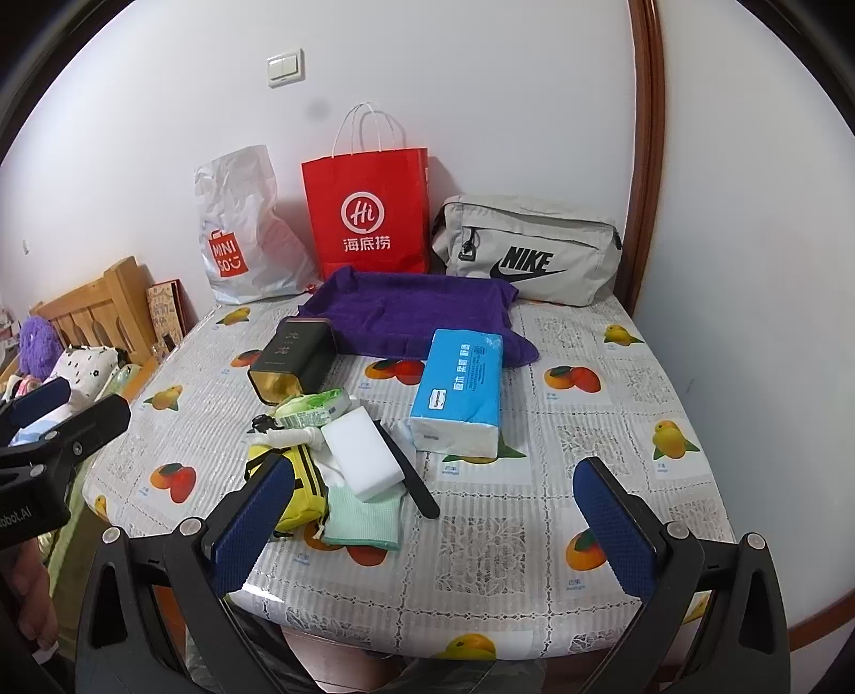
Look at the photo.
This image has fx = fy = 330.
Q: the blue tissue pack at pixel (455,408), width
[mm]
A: around 85 mm
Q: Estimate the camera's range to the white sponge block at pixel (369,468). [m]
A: around 0.282 m
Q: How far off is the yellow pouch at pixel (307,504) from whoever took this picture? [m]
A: around 0.258 m
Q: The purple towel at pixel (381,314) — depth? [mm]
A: around 563 mm
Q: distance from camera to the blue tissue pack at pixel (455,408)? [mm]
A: around 321 mm
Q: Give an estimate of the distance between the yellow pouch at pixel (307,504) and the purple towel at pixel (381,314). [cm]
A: around 37.1 cm
